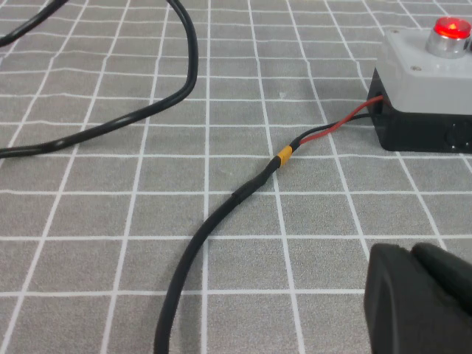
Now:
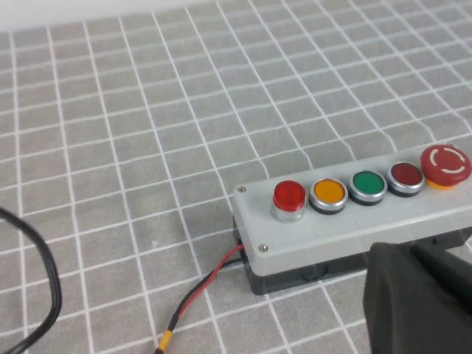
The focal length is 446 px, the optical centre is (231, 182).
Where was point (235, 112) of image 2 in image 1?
[379, 27]
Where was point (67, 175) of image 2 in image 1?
[207, 40]
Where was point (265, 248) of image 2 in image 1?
[418, 69]
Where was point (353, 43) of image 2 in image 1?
out of view
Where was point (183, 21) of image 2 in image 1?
out of view
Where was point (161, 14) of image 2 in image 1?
out of view
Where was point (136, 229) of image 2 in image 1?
[264, 83]
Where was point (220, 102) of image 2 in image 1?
[364, 18]
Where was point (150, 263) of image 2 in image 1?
[275, 107]
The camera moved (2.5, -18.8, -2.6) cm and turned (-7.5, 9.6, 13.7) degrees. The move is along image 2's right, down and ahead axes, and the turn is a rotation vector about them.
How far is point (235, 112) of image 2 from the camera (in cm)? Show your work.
In image 1: (379, 27)
Lens distortion: small
Corrected for the turn = (379, 27) rotated by (7.5, -9.6, -13.7) degrees = (258, -58)
Shift in y = -58 - 112 = -170 px
Pixels from centre = -58 - 182 = -240 px
Depth = (focal length * move down - pixels from centre * move ahead) / shift = (446 * (-18.8) - (-240) * (-2.6)) / (-170) = (-8384.8 - 624) / (-170) = -9008.8 / (-170) = 53.0 cm
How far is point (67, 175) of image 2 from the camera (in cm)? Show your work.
In image 1: (207, 40)
Lens distortion: small
Corrected for the turn = (207, 40) rotated by (7.5, -9.6, -13.7) degrees = (84, -13)
Shift in y = -13 - 175 = -188 px
Pixels from centre = -13 - 182 = -195 px
Depth = (focal length * move down - pixels from centre * move ahead) / shift = (446 * (-18.8) - (-195) * (-2.6)) / (-188) = (-8384.8 - 507) / (-188) = -8891.8 / (-188) = 47.3 cm
